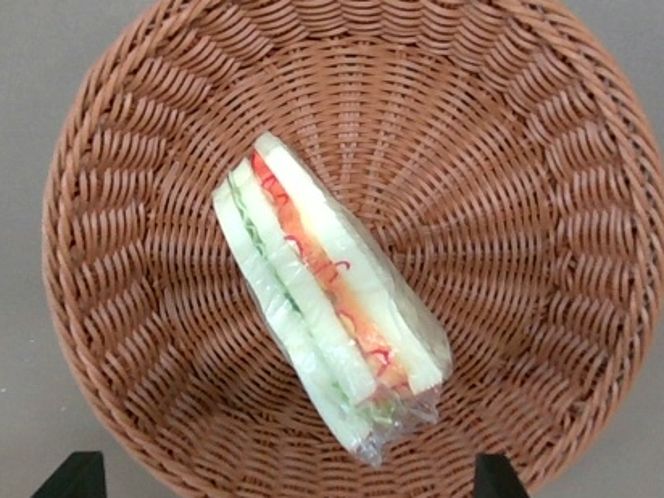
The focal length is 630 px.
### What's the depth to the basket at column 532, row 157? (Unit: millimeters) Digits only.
321

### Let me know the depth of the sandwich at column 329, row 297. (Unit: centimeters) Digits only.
24.8

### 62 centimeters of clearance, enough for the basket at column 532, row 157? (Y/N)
Y.

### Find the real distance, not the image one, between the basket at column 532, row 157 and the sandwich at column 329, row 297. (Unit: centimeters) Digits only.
14.3

